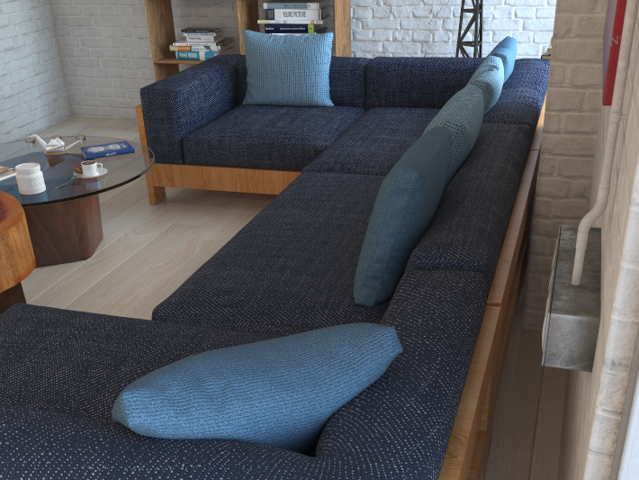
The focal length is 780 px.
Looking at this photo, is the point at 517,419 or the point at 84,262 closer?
the point at 517,419

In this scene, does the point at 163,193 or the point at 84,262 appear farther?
the point at 163,193

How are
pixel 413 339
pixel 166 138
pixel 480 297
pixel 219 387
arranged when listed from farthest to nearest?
pixel 166 138 → pixel 480 297 → pixel 413 339 → pixel 219 387

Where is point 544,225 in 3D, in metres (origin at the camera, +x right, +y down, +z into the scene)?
(0.80, -0.05, 2.80)

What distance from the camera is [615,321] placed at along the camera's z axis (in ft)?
3.33

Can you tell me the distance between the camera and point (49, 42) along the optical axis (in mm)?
6164

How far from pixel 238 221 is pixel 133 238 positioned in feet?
1.78

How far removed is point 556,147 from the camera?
270 cm

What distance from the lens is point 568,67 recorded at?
8.53ft

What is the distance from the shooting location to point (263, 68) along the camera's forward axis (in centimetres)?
463

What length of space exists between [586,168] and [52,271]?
92.6 inches

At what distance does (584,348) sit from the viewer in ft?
4.07

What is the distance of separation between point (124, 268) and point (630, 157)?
2894 millimetres

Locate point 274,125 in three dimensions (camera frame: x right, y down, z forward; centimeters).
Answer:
(-23, -59, 425)

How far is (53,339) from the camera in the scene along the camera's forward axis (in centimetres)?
214

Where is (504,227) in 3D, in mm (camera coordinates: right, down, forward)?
(541, -34, 2320)

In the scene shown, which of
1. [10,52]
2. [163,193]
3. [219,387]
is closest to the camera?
[219,387]

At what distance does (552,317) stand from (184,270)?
254 centimetres

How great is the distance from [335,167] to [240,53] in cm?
213

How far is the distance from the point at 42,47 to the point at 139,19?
766 millimetres

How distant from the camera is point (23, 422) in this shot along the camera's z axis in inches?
54.5

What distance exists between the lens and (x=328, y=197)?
3.13 metres

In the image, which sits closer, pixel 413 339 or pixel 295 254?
pixel 413 339
